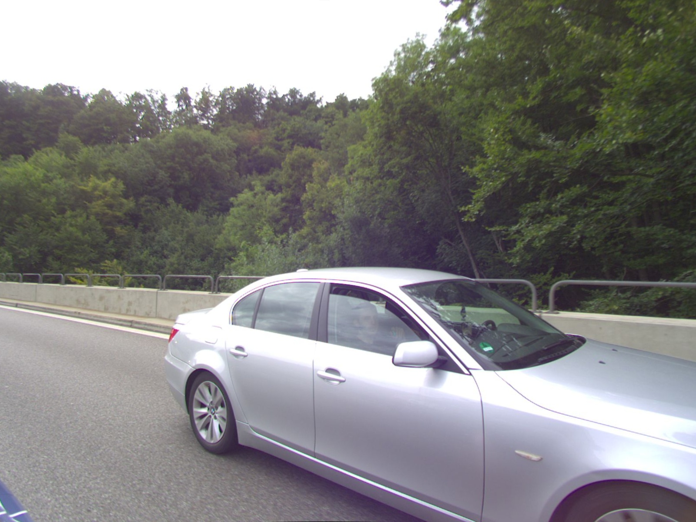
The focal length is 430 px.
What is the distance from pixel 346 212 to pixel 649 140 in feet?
44.2

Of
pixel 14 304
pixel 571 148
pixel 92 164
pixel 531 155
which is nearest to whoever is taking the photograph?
pixel 571 148

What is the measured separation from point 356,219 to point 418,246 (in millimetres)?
11665

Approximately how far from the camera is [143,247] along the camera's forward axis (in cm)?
5832

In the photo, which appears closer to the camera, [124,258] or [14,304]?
[14,304]

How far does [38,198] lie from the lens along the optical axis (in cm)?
5301

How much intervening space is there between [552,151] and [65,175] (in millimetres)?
77084

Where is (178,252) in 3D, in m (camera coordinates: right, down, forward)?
(-22.08, -1.04, 55.31)

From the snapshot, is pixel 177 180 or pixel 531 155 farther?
pixel 177 180

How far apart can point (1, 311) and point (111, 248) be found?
48.1 meters

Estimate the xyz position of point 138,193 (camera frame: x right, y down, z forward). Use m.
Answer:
(-35.16, -10.93, 71.12)

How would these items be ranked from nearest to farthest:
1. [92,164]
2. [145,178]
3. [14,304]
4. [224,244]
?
[14,304], [224,244], [92,164], [145,178]

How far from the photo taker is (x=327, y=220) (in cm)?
2328

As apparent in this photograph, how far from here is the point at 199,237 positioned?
54.3 metres

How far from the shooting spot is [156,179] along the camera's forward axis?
7130 centimetres

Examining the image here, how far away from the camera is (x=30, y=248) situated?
49540mm

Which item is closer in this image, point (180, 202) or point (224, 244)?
point (224, 244)

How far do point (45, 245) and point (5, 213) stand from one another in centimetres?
1117

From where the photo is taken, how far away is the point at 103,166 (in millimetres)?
74600

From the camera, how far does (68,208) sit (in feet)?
185

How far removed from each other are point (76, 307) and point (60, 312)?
2.74 feet

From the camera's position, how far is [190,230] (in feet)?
203

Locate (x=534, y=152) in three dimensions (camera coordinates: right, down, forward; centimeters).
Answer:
(383, -216, 911)
